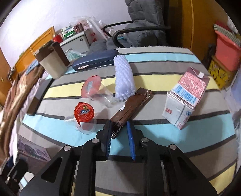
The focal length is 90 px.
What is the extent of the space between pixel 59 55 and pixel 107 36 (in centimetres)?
78.2

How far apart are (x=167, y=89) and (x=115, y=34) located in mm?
264

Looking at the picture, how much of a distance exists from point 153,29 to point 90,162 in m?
0.43

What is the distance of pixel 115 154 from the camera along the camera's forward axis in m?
0.11

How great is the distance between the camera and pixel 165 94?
142 millimetres

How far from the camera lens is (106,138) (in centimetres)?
8.1

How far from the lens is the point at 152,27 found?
27.2cm

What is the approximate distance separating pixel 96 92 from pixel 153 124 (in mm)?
110

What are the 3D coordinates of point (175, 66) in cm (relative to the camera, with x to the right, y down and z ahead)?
(13.6, -7.8, 17.8)

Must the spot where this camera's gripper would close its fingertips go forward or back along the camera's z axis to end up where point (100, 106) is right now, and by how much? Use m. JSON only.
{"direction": "forward", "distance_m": 0.030}

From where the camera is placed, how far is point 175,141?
0.314 feet

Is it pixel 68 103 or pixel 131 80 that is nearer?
pixel 131 80

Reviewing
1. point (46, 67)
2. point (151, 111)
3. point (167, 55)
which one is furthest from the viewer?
point (46, 67)

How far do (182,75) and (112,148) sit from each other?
0.19 m

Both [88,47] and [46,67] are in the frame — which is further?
[88,47]

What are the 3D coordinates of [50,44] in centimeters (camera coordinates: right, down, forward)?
(-21.7, -17.7, 19.6)

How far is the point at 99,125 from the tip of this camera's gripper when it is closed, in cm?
3.2

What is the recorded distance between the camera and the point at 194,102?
0.07 meters

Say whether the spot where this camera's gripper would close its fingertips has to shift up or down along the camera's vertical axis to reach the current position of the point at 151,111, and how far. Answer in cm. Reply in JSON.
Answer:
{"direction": "up", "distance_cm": 2.0}

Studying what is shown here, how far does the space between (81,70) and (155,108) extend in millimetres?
234

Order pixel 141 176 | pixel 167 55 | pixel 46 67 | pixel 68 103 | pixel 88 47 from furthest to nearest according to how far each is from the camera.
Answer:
pixel 88 47
pixel 46 67
pixel 167 55
pixel 68 103
pixel 141 176

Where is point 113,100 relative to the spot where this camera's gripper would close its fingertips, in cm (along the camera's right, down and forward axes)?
(-0.8, -3.5, 3.2)

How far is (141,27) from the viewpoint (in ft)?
0.89

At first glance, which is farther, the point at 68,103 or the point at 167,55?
the point at 167,55

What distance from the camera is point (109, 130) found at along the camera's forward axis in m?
0.10

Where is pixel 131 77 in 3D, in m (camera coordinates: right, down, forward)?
(0.022, -0.037, 0.149)

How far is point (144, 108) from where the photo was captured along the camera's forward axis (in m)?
0.14
